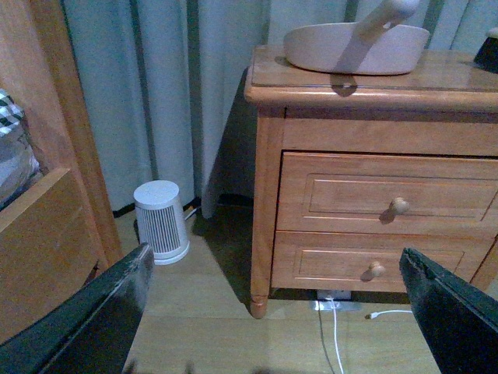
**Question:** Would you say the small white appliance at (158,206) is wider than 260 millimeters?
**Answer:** nope

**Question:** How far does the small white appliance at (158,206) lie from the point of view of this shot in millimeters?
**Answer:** ~733 millimeters

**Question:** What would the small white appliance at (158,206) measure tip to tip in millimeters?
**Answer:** ~219 millimeters

